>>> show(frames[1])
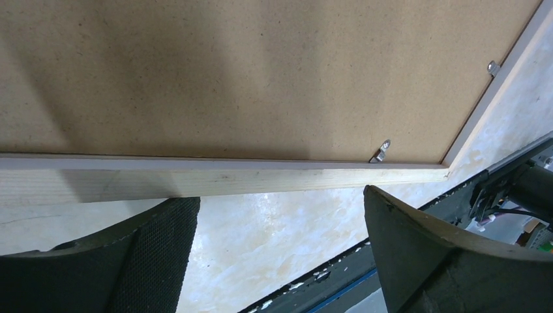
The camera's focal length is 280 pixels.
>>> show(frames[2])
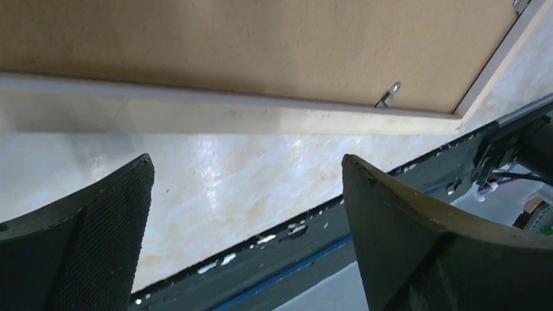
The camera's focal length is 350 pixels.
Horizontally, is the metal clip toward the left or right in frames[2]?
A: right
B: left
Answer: A
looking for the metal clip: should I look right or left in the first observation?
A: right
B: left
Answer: A
